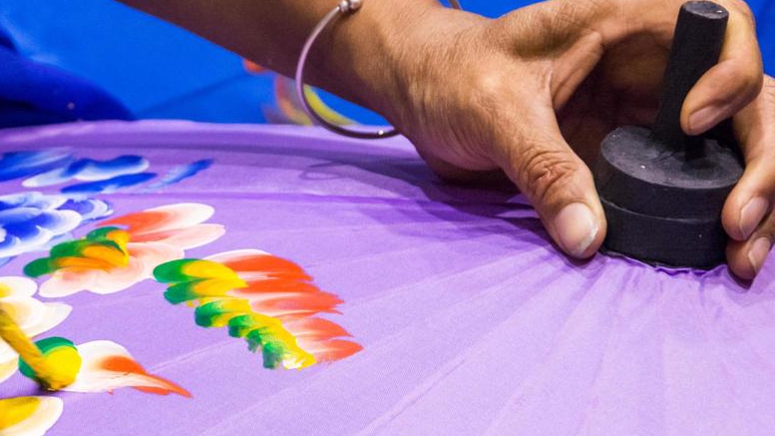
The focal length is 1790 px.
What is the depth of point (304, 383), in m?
0.623
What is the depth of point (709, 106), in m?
0.656
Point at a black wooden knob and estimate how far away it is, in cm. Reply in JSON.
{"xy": [671, 165], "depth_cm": 67.1}
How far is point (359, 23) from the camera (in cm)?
77.9
